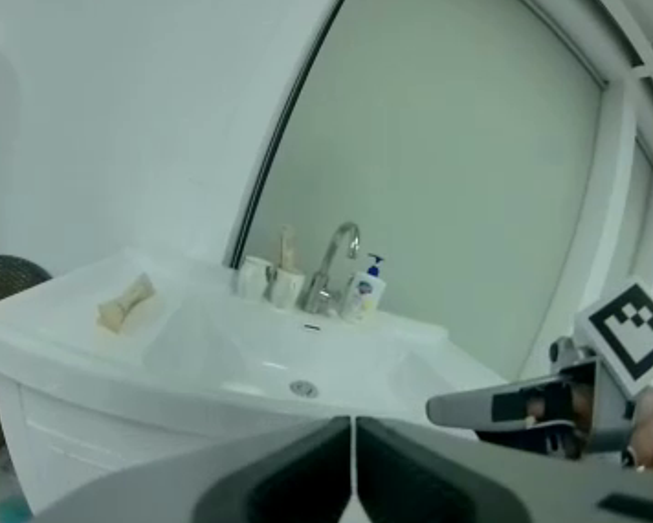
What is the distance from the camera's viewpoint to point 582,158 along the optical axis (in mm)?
1119

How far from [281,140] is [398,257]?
1.851ft

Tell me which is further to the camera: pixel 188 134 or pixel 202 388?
pixel 188 134

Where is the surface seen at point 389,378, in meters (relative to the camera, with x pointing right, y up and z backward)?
(0.174, -0.330, -0.718)

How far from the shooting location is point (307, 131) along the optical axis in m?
0.859

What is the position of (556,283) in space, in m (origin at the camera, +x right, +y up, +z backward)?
(1.229, -0.101, -1.190)

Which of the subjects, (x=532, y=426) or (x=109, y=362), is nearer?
(x=532, y=426)

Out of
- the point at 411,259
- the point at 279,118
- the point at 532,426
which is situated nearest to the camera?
the point at 532,426

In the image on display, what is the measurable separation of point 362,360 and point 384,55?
102.6 centimetres

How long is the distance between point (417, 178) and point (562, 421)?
934 mm

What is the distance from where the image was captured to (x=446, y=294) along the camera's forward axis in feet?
3.414

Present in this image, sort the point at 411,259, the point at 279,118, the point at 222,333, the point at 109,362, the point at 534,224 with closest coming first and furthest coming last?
the point at 109,362 < the point at 222,333 < the point at 279,118 < the point at 411,259 < the point at 534,224

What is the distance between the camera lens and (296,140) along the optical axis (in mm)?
857

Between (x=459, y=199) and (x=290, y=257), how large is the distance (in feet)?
2.341

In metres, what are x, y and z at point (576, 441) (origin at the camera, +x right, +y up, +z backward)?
(0.167, -0.121, -0.120)

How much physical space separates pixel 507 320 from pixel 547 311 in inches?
12.77

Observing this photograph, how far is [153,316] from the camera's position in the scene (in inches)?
16.91

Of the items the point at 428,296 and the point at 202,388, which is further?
the point at 428,296

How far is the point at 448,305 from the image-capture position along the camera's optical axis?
1.051 m

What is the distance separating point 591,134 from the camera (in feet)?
3.677

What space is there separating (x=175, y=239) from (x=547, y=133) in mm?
1601

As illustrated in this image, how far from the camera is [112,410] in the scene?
0.770 feet

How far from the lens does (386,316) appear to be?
32.62 inches
